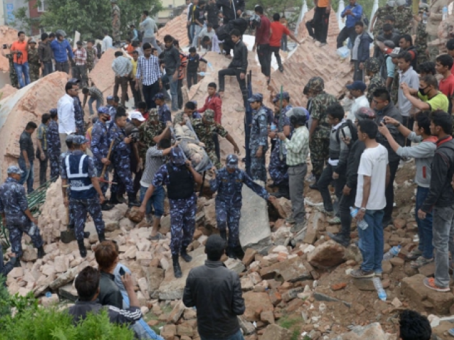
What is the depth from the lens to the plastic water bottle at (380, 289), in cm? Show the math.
Opposite edges: (374, 275), (384, 301)
Real size across the view ≈ 30.6 cm
Apparent size = √((384 − 374)² + (301 − 275)²) = 28 px
Focal length ≈ 540 px
Depth = focal length × real size / apparent size = 540 × 30.6 / 28 = 590.1 cm
